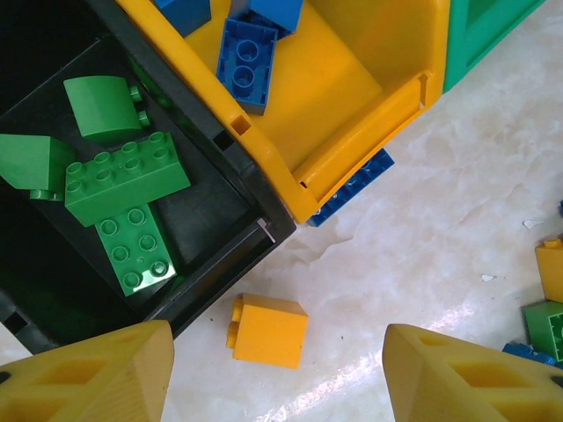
If the blue lego near (382, 160) rolls and bumps the blue brick near (186, 15), does the blue brick near (186, 15) get pushed left or right as the camera sees it? Return JSON.
Answer: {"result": "left"}
Switching this landscape shot to portrait by rotating it 90 degrees to the left, is the blue brick near (186, 15) below or above the blue lego near (382, 160)? Return JSON.
Answer: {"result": "below"}
